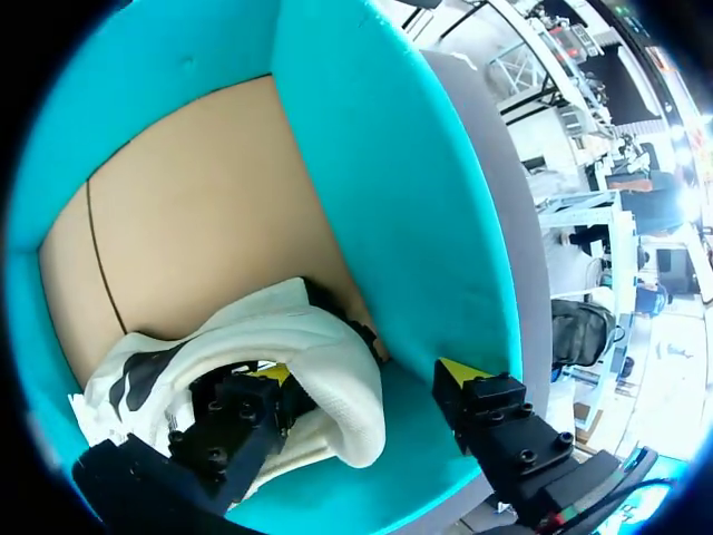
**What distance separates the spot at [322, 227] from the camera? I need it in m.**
0.173 metres or so.

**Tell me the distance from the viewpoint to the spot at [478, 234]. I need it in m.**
Close to 0.061 metres.

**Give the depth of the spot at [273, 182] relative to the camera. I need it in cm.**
The spot at [273, 182] sits about 15.5 centimetres away.

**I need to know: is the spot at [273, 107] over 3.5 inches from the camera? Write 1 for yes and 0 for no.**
1

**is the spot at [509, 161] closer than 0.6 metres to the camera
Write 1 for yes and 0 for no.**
1

